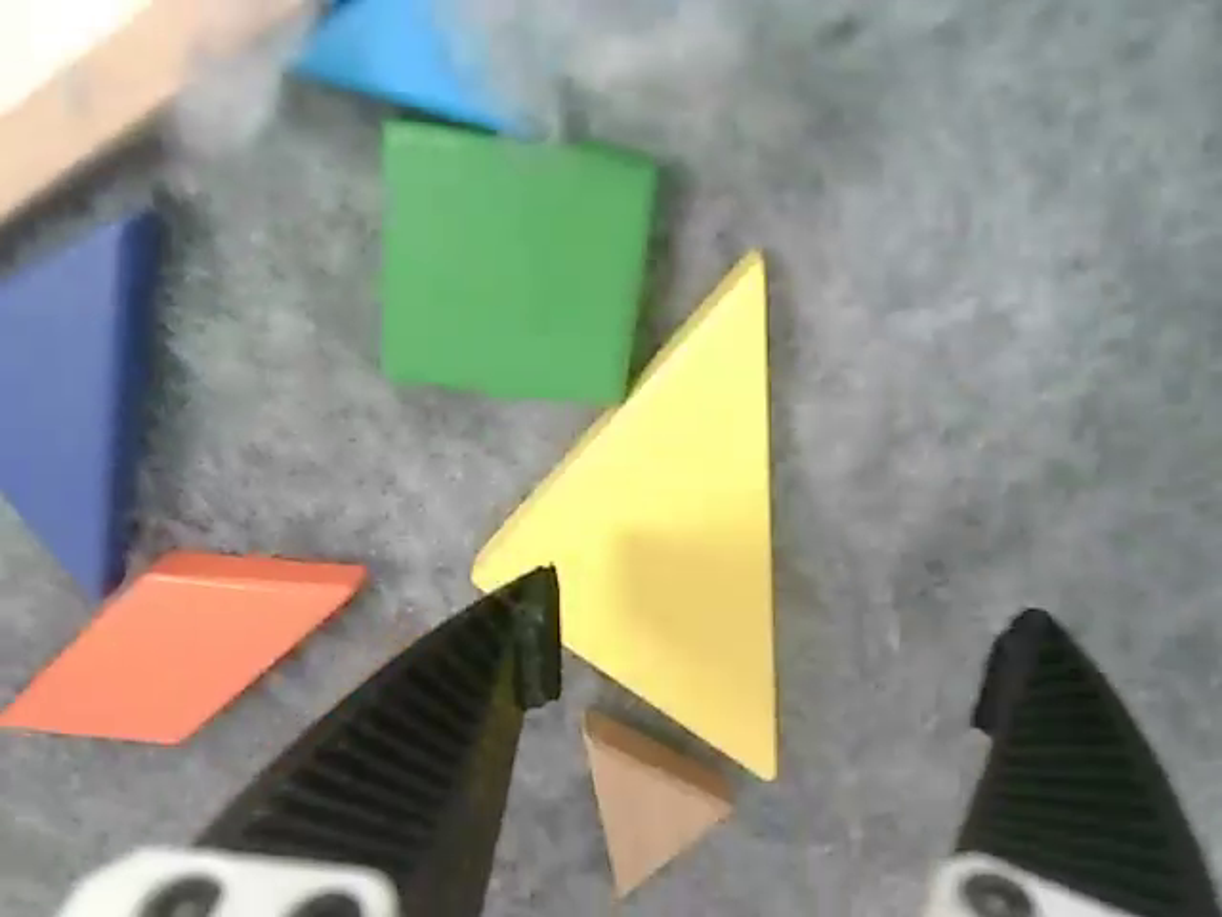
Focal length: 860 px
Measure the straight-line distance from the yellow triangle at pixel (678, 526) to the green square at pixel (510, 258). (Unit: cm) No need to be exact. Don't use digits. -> five centimetres
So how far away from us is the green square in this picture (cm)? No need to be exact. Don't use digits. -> twelve centimetres
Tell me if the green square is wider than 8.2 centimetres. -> no
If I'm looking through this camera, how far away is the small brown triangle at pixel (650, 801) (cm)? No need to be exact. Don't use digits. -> seventeen centimetres
